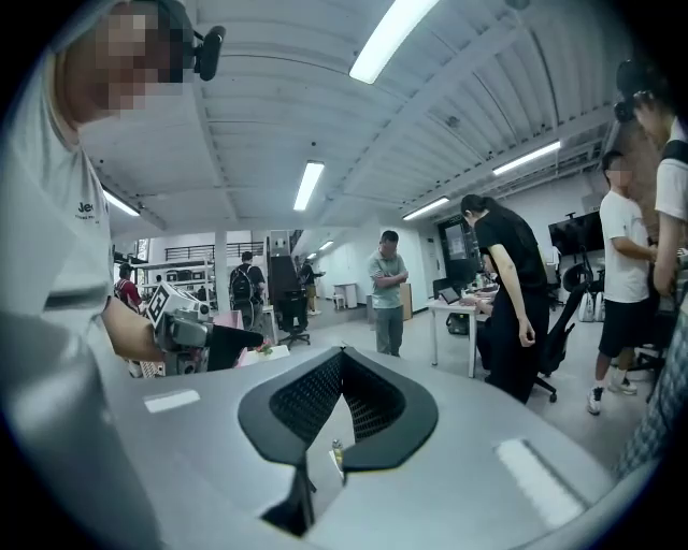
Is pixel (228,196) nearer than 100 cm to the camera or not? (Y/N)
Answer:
N.
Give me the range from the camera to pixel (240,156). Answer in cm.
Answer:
163.1 cm.
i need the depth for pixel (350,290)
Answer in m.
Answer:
4.719 m.
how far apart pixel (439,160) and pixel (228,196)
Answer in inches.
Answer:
137.6 in.
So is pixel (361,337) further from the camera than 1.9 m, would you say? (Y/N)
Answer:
Y.
